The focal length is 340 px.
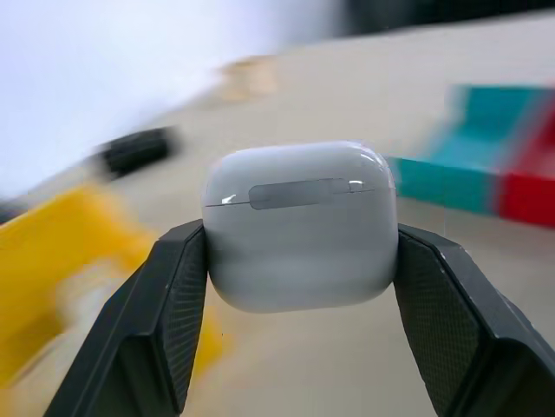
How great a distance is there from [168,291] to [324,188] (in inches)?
1.78

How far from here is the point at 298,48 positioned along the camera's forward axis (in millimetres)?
841

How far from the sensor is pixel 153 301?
63mm

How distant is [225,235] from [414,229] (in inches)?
1.98

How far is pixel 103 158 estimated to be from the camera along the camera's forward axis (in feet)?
1.703

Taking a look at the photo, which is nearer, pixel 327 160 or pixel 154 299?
pixel 154 299

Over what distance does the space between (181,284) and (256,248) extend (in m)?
0.024

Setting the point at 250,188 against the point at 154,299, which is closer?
the point at 154,299

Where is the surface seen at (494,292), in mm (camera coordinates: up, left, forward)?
(-15, -40, 63)

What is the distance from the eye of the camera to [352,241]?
8.8 cm

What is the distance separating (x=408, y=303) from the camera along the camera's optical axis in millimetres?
87

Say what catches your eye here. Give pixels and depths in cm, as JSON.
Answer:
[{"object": "white case", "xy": [299, 224], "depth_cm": 8.9}]

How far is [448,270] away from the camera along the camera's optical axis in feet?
0.226

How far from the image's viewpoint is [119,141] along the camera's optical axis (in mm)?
537

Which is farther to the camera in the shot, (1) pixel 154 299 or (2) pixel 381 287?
(2) pixel 381 287

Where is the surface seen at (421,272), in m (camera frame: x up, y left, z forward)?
(-0.014, -0.034, 0.080)

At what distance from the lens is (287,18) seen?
2.670 ft
